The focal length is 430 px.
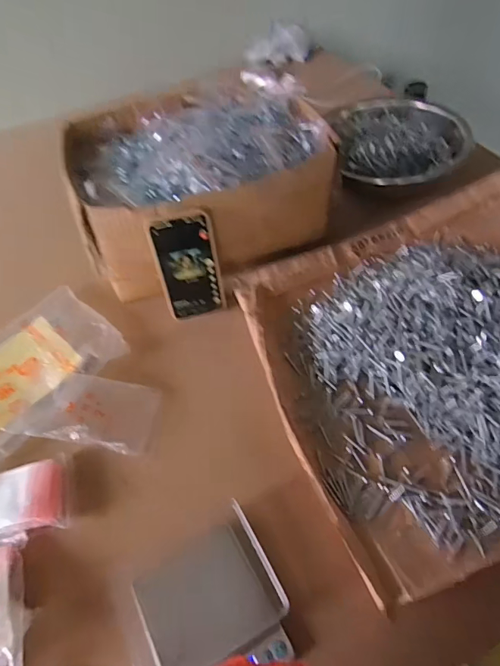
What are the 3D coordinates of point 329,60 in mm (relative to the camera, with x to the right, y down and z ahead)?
(198, -676, 1061)

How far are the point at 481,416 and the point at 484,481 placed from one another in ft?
0.214

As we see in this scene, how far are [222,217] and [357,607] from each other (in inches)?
17.49

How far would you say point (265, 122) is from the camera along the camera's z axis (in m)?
0.632

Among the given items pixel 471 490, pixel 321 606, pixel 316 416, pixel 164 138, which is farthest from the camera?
pixel 164 138

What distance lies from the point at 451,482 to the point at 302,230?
38.3 cm

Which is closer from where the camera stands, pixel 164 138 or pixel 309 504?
pixel 309 504

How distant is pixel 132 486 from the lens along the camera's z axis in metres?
0.478

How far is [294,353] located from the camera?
55.8 cm

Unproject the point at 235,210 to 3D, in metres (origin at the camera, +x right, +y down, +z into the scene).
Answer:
(-0.019, -0.157, 0.544)

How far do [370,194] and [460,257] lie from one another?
29.9 cm

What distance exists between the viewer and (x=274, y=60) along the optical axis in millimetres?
1080

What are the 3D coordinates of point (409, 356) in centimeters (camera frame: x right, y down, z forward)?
(18.4, 2.7, 49.2)

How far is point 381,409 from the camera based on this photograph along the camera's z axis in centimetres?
49.7

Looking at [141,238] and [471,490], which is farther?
[141,238]

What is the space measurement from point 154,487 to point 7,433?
186 mm

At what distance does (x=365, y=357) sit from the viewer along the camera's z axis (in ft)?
1.704

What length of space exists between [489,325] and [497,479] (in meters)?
0.169

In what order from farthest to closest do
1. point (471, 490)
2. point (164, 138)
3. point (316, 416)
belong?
point (164, 138), point (316, 416), point (471, 490)

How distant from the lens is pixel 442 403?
1.555 feet

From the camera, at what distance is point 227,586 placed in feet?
1.489

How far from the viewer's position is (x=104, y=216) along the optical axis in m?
0.518
